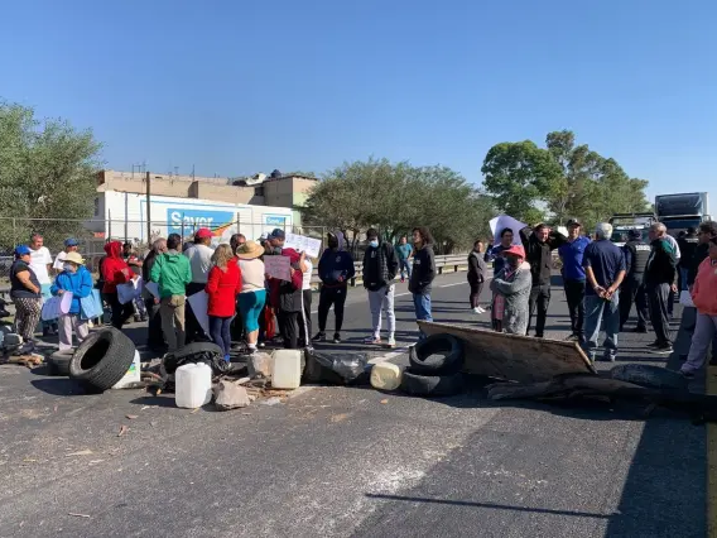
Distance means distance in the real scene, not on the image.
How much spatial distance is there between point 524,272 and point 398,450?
3.06 m

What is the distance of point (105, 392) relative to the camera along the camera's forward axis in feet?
20.7

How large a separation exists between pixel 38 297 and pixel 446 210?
31945 millimetres

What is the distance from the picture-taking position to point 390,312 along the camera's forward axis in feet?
29.3

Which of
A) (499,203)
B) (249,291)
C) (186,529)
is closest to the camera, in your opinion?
(186,529)

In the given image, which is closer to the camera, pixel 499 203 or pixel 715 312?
pixel 715 312

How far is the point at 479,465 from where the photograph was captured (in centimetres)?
422

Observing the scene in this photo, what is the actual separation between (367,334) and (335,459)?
19.2ft

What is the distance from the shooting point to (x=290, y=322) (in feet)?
26.9

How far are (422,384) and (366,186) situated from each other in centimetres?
3311

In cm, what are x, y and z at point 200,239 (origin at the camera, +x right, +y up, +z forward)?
(-229, 43, 830)

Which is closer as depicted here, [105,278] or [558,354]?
[558,354]

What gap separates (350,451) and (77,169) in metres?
25.8

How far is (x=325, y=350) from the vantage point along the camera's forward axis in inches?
342

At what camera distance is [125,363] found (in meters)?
6.33

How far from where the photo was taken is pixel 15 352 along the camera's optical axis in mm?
8083

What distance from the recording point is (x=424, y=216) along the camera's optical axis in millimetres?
38321

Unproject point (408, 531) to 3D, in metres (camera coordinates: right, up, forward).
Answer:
(0.28, -1.48, 3.26)

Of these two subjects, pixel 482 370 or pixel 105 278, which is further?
pixel 105 278

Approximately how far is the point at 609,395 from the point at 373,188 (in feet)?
110

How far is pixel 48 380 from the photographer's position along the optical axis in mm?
6909

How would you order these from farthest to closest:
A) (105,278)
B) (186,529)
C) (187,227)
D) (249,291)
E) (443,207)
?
(443,207), (187,227), (105,278), (249,291), (186,529)

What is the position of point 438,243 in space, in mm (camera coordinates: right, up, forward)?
(5644, 1823, 40582)
